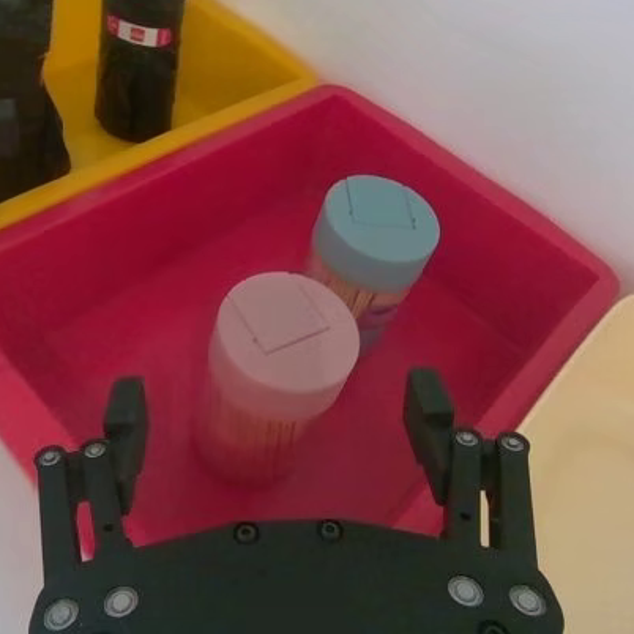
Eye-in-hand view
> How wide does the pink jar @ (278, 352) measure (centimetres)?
About 4.5 centimetres
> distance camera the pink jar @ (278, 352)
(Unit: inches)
About 7.8 inches
